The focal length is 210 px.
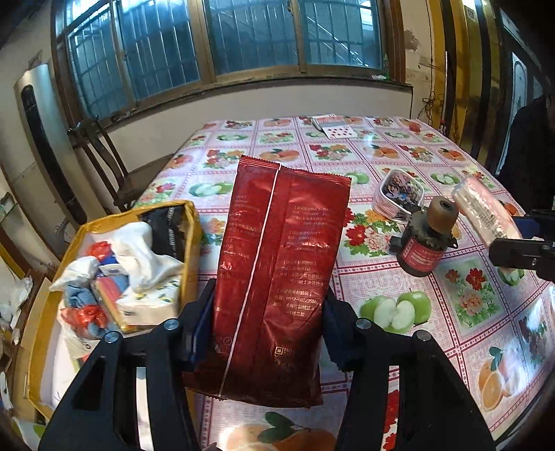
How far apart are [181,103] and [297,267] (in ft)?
4.96

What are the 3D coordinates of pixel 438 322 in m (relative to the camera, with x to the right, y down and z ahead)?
(0.180, 0.100, 0.154)

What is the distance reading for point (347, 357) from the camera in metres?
0.06

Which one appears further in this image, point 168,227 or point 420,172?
point 420,172

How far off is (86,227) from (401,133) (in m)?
0.83

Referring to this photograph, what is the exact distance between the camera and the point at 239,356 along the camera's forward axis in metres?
0.09

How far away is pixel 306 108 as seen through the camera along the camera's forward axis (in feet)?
4.01

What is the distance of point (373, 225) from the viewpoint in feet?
0.89

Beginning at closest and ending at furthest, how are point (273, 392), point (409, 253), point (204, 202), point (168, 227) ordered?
point (273, 392) → point (409, 253) → point (168, 227) → point (204, 202)

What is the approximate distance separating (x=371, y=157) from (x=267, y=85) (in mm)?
1056

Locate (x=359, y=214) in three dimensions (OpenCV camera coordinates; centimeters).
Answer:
(13.4, -1.9, 28.9)

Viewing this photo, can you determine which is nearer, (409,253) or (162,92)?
(409,253)

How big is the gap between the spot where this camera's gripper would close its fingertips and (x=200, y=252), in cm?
16.8

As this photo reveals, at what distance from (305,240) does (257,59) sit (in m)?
1.60

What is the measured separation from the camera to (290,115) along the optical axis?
125.6cm

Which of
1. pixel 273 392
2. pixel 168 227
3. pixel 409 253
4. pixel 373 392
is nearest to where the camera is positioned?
pixel 373 392

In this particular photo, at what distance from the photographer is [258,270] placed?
0.10 meters

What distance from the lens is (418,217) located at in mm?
197

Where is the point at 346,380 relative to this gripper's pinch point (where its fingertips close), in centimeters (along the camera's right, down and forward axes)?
(6.8, 9.6, 0.9)

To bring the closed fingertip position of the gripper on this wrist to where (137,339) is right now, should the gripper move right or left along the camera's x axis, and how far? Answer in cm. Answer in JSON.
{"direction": "left", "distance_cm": 5.3}

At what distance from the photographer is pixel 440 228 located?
0.15 m

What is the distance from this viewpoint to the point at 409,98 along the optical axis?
3.506ft

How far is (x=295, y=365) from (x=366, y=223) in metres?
0.24

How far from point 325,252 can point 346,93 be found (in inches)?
56.62

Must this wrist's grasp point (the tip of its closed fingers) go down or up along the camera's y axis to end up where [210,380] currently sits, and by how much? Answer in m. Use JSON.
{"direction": "down", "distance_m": 0.040}

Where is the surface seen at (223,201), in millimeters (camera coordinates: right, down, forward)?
(-71, -43, 350)
